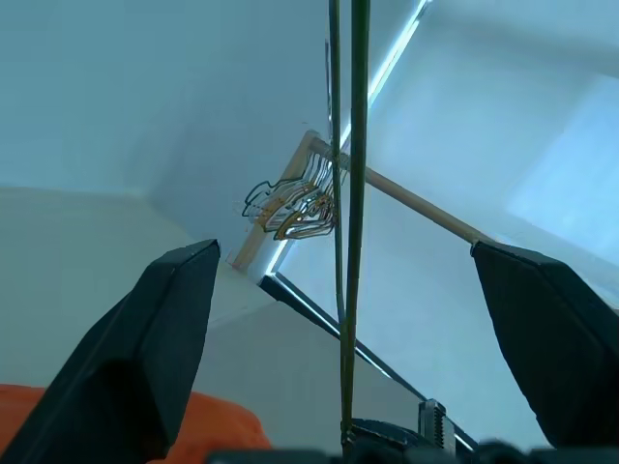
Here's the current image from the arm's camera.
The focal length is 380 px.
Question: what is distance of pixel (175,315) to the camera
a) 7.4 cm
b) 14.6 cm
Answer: a) 7.4 cm

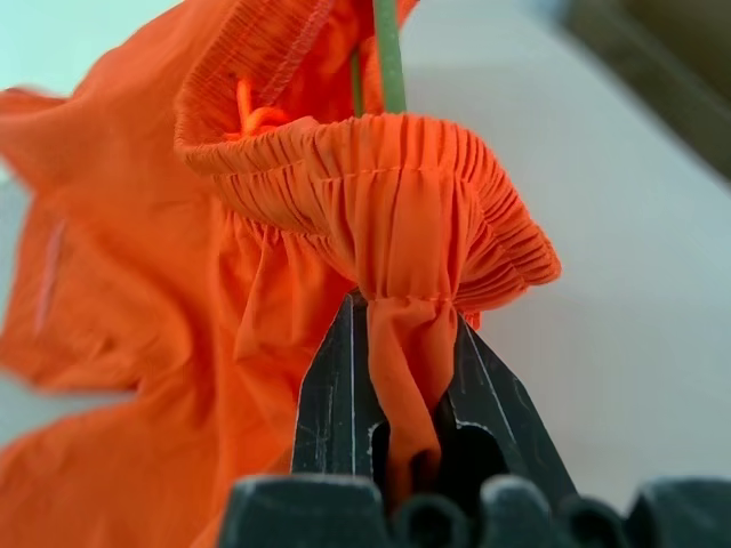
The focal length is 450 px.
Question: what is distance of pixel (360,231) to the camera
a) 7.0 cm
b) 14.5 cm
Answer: a) 7.0 cm

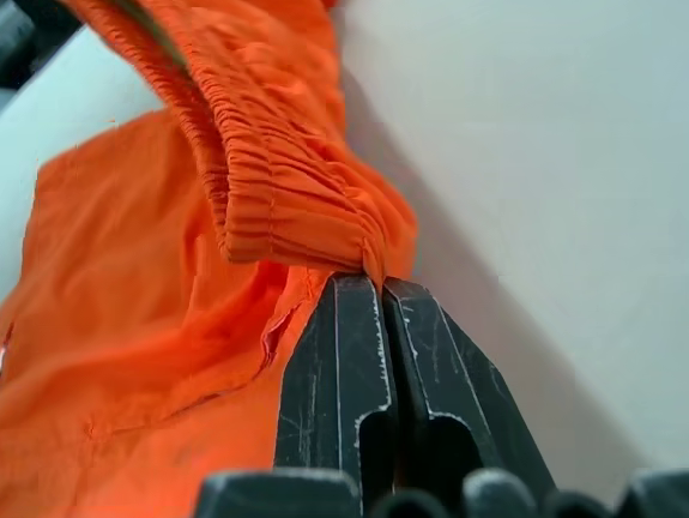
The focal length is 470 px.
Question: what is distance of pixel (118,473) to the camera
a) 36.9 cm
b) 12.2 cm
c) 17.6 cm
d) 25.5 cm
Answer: c) 17.6 cm

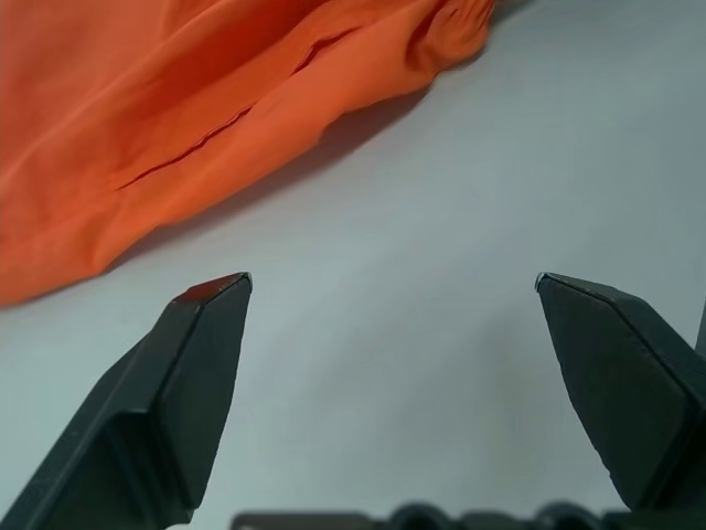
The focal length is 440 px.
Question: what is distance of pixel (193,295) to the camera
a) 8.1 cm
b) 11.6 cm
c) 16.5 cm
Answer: a) 8.1 cm

